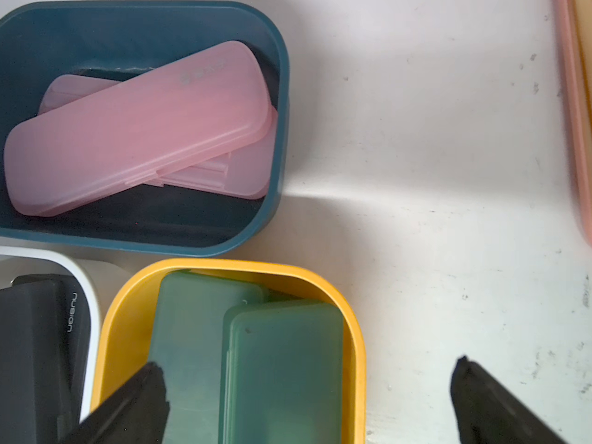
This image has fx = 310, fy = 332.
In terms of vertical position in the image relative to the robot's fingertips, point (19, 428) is further down.
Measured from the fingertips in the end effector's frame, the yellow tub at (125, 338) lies 0.119 metres left, 0.078 metres down and 0.081 metres forward.
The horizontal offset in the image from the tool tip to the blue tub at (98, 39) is 0.185 metres left.
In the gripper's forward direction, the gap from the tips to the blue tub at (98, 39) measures 0.237 metres.
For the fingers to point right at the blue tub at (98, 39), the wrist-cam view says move up.
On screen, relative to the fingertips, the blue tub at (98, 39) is higher.
